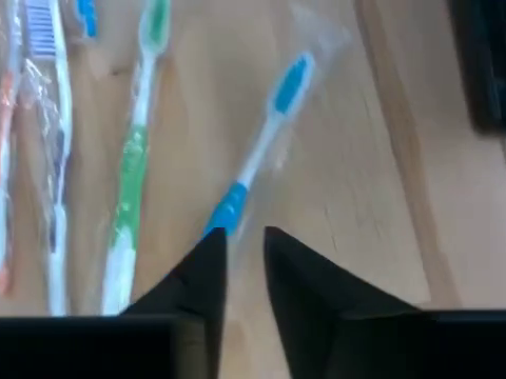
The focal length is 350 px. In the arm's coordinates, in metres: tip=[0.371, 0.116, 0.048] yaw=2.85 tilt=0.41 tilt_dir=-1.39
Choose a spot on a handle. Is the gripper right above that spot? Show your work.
Handle: at (226, 217)
Spot straight below the gripper: (264, 225)
Gap right in the image ≈ -0.017 m
Gap up in the image ≈ 0.004 m
Image right, in the arm's axes = (cos(yaw), sin(yaw)) = (cos(2.85), sin(2.85)) = (-0.958, 0.287)
Image up, in the arm's axes = (-sin(yaw), cos(yaw)) = (-0.287, -0.958)
Move = gap right × image right + gap up × image up = -0.017 × (-0.958, 0.287) + 0.004 × (-0.287, -0.958) = (0.015, -0.009) m
Target = tip + move = (0.371, 0.116) + (0.015, -0.009) = (0.386, 0.107) m
Distance to move = √(0.015² + (-0.009)²) = 0.017 m
Lined up (within 0.02 m)? 0.017 < 0.02, so yes
